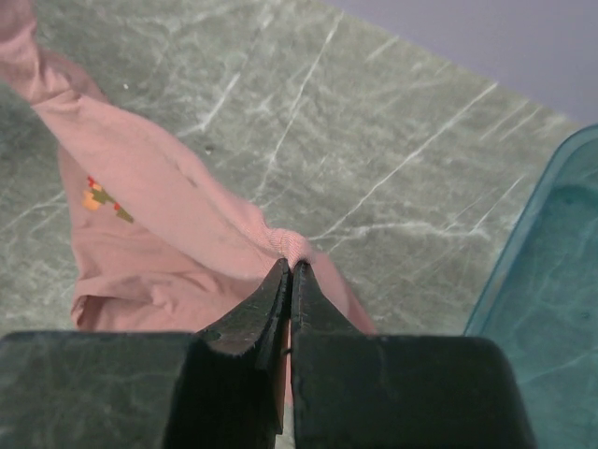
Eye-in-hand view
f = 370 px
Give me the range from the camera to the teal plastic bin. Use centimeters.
41.2 cm.
